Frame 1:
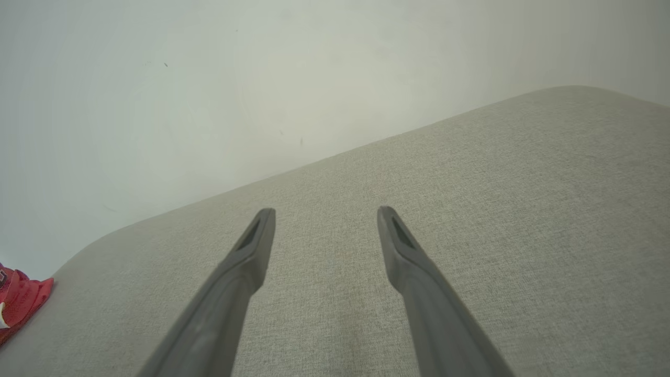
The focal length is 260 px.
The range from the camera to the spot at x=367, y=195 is 0.29 m.
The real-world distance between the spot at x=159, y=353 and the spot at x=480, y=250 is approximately 0.20 m.
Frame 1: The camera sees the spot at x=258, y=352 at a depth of 0.19 m.
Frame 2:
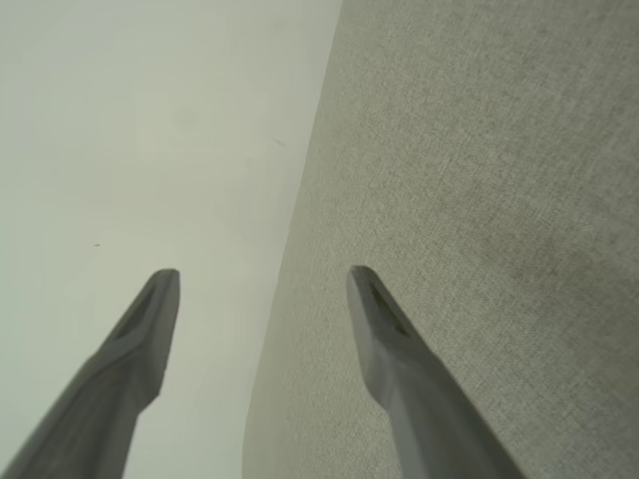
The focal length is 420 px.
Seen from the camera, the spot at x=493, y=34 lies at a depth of 0.17 m.
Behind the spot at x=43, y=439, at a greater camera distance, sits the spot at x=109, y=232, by 0.55 m.
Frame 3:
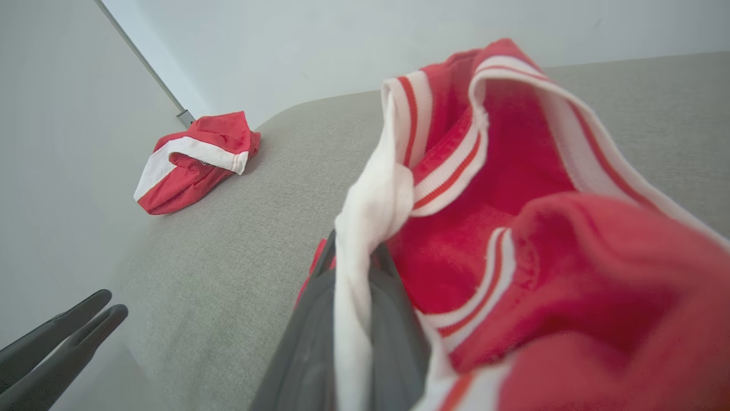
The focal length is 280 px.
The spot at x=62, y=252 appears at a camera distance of 0.73 m.
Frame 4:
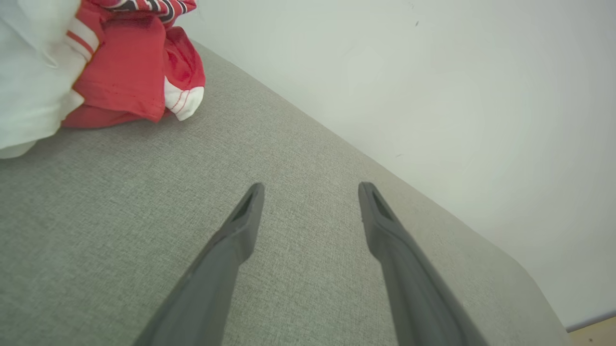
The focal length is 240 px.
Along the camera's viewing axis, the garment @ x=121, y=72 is 0.16 m out.
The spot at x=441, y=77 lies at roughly 0.52 m from the camera.
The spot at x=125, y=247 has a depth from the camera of 0.15 m.
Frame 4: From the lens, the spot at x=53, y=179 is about 0.14 m away.
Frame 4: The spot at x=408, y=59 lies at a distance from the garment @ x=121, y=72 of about 0.54 m.
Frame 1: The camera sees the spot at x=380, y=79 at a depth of 0.52 m.
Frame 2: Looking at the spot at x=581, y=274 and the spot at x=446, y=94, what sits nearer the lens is the spot at x=581, y=274.
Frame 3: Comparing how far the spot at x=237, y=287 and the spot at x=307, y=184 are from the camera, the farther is the spot at x=307, y=184.
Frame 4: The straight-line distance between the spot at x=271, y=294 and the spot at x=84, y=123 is 0.19 m.
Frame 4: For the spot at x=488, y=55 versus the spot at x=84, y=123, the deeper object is the spot at x=488, y=55.
